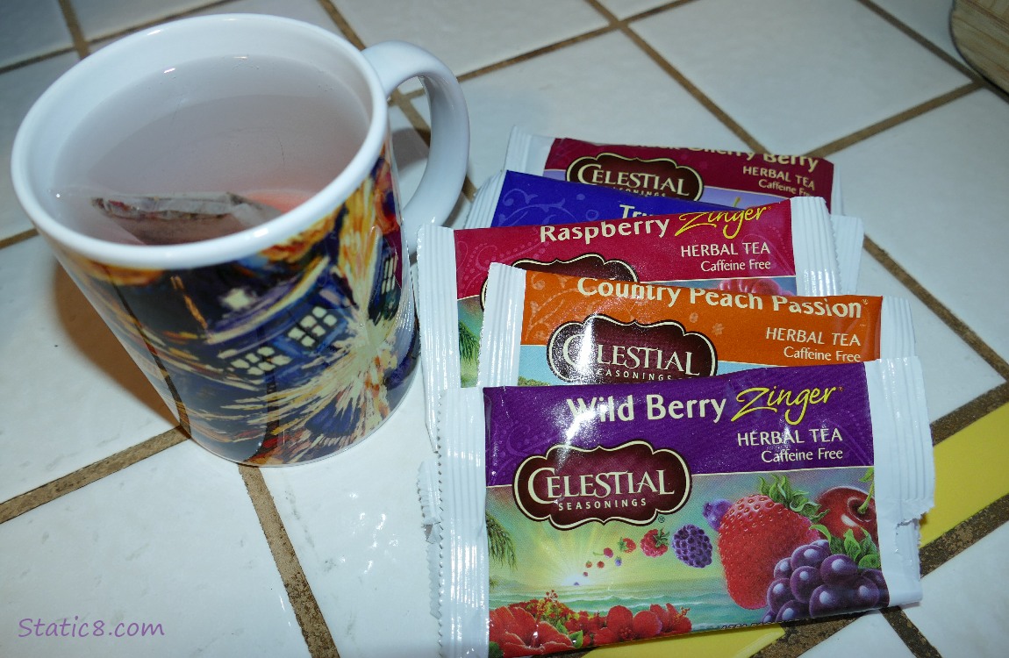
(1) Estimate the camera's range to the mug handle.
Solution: About 0.258 m.
